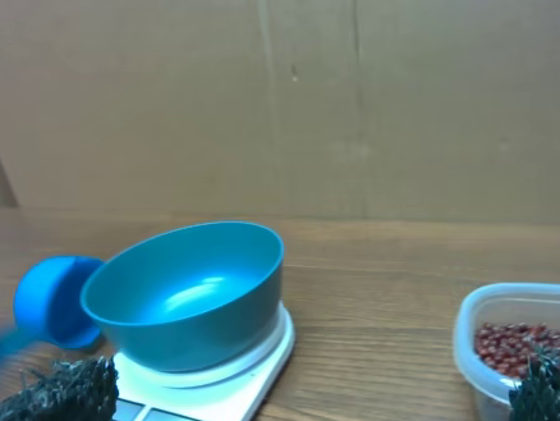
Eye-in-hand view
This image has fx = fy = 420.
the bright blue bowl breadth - 13.4 cm
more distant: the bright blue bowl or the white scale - the bright blue bowl
